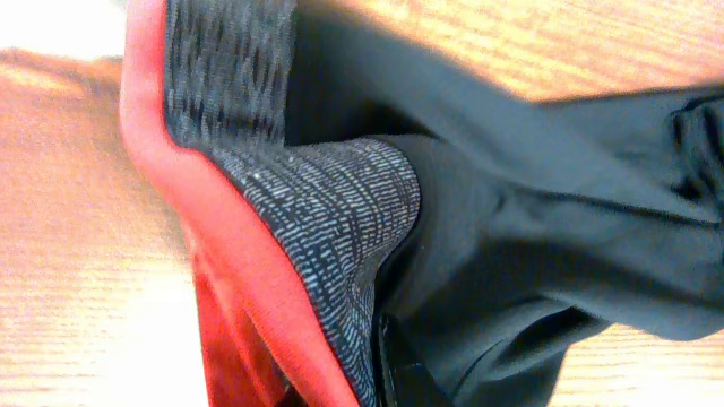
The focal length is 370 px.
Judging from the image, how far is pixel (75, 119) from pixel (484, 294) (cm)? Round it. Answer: ~22 cm
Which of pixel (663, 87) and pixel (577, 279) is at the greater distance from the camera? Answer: Pixel (663, 87)
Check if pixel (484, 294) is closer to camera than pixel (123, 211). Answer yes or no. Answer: No
